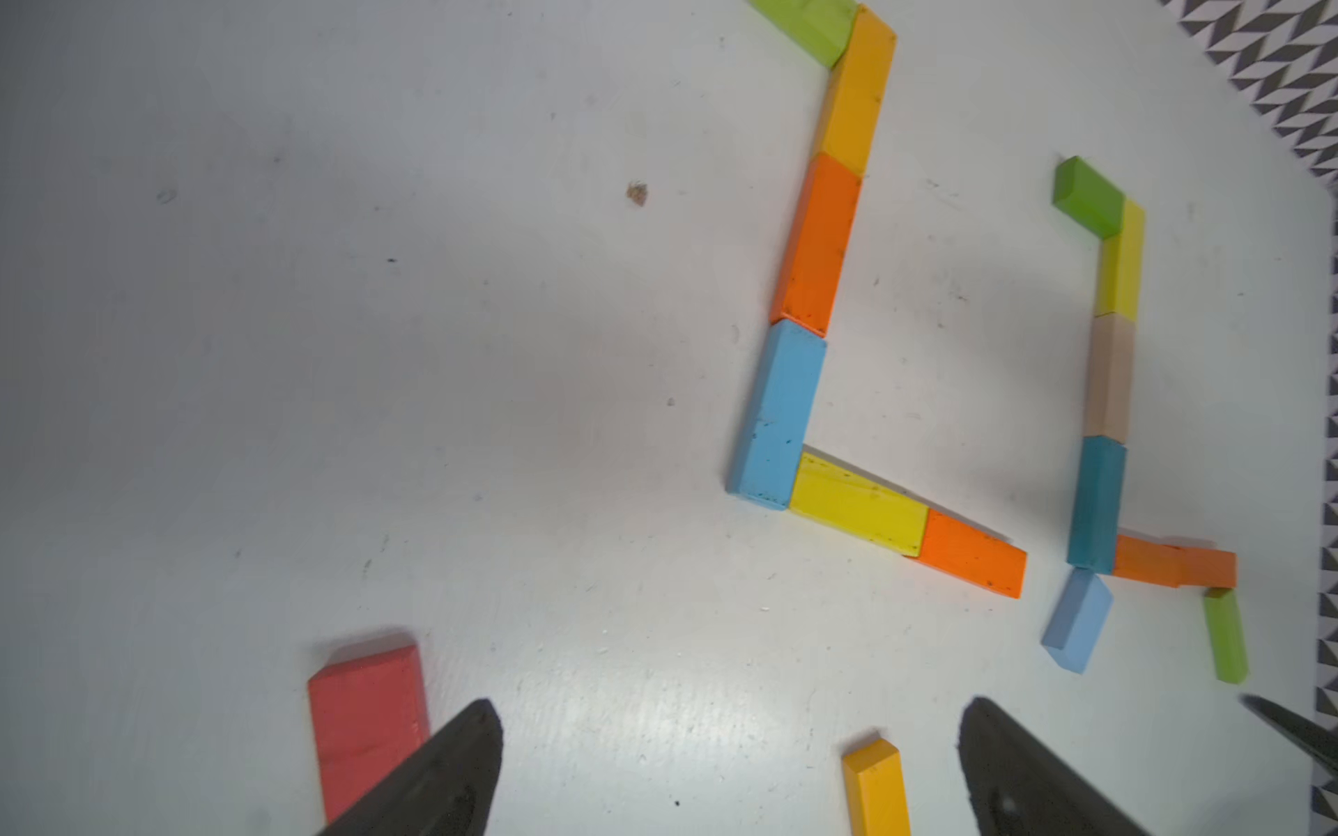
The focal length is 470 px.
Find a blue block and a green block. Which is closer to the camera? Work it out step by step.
Blue block: at (769, 448), depth ≈ 23.0 cm
Green block: at (1089, 198), depth ≈ 34.4 cm
Compare the depths: 23.0 < 34.4
Closer: blue block
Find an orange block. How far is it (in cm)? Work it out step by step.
Position in the image: (824, 219)
Endpoints: (798, 323), (838, 162)
Span in pixels = sqrt((838 - 798)^2 + (323 - 162)^2) = 166 px
Real span ≈ 9.0 cm
Depth = focal length * real span / span in pixels = 470 * 9.0 / 166 = 25.5 cm
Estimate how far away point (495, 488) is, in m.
0.19
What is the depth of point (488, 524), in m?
0.19
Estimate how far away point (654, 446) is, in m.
0.22
